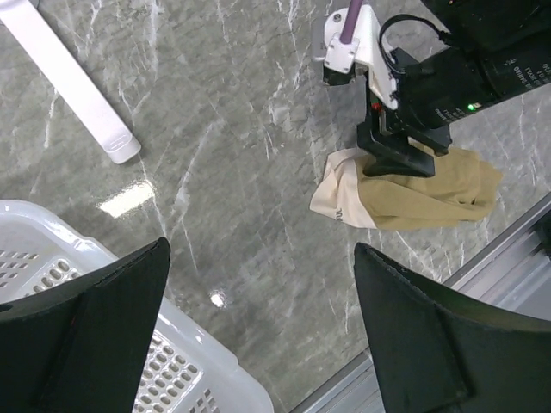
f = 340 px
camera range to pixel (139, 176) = 33 cm
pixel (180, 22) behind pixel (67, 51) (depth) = 5 cm
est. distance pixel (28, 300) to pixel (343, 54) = 23 cm
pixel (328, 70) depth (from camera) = 25 cm
